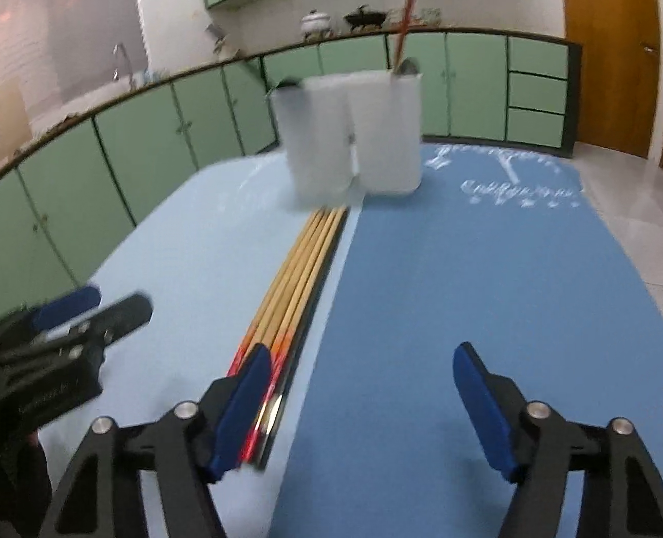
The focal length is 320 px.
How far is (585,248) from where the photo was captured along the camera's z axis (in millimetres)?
202

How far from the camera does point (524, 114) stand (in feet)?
4.830

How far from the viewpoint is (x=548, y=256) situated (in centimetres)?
20.6

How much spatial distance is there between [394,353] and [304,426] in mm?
65

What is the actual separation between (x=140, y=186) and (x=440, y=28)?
1.861 m

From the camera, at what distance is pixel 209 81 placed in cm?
156.5

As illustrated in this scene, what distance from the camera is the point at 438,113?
1.726 meters

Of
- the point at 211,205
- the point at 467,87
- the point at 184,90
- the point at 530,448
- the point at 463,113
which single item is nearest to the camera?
the point at 530,448

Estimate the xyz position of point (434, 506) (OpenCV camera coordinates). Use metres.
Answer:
(0.042, 0.104, 0.103)

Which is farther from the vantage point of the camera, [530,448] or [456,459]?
[456,459]

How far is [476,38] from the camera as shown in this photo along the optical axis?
51.20 inches

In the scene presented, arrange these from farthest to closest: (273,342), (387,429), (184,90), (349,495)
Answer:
(184,90)
(273,342)
(387,429)
(349,495)

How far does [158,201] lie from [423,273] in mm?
1629

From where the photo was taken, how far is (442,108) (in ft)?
5.557

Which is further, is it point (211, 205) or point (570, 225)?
point (211, 205)

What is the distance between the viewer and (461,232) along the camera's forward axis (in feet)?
0.812

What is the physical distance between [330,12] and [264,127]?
3.742ft

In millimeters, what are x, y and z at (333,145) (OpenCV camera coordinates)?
(0, -125, 301)

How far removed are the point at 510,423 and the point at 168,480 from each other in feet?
0.271

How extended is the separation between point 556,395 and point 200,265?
0.296 meters

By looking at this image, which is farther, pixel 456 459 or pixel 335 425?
pixel 335 425

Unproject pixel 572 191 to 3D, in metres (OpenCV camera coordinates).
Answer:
(0.270, -0.090, 0.271)

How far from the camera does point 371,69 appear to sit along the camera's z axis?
1708 millimetres
